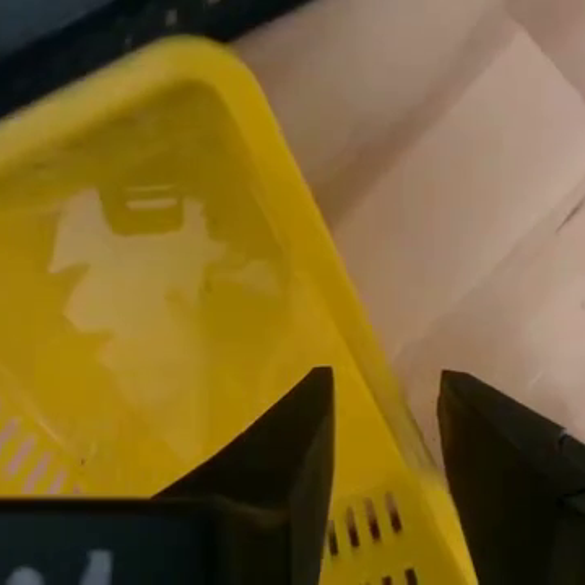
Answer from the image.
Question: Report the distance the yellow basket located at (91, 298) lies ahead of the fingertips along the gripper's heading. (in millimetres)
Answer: 21 mm

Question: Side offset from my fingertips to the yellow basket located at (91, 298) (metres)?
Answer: left by 0.070 m

